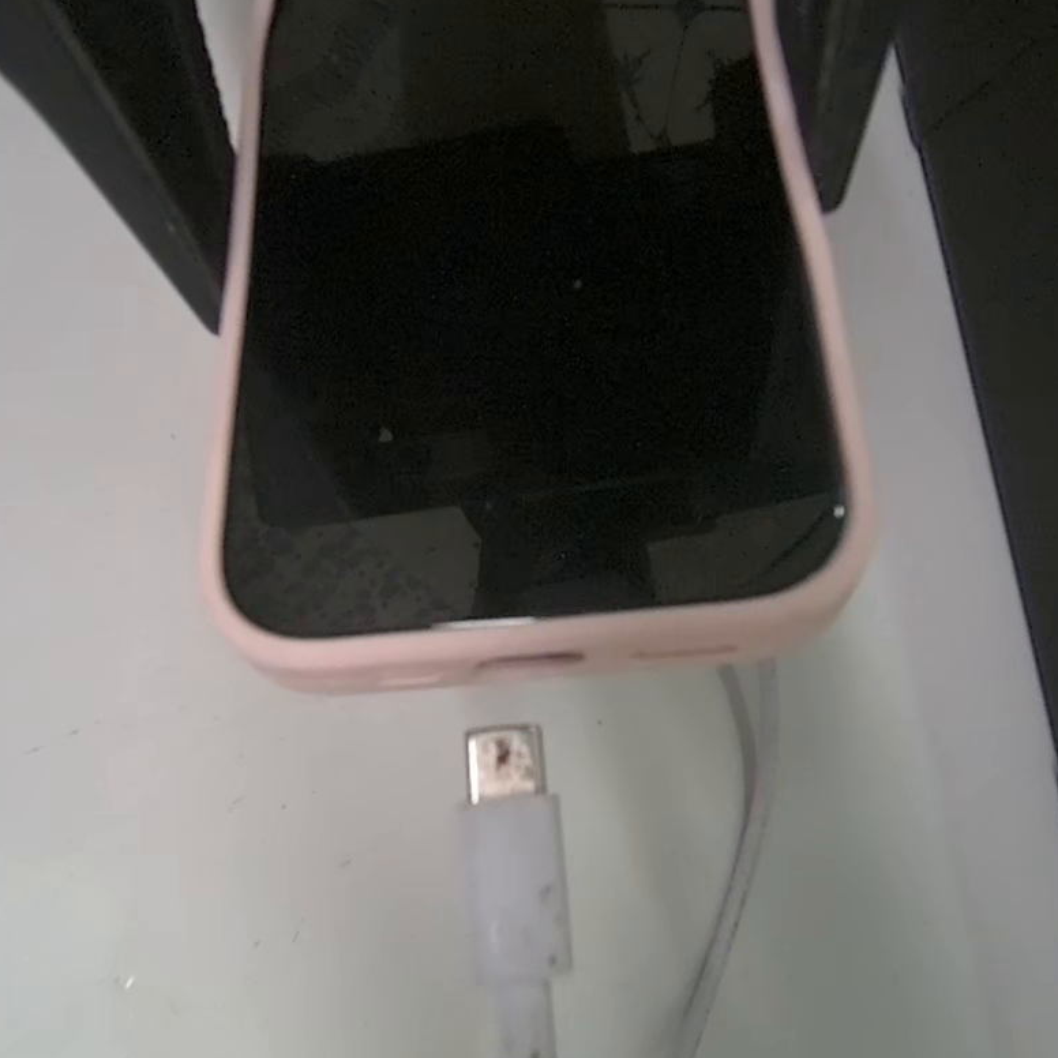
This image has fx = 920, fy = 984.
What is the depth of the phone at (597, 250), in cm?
10.0
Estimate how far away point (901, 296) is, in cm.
26.1
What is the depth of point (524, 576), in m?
0.089
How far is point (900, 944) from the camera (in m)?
0.232
